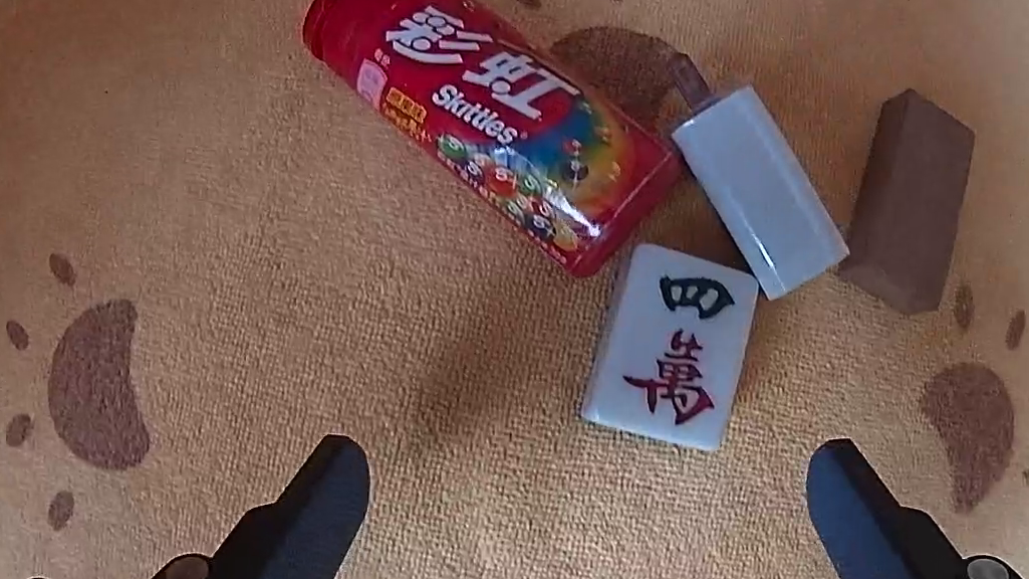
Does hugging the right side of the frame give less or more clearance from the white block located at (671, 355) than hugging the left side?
Less.
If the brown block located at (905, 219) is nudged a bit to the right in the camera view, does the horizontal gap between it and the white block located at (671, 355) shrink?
No.
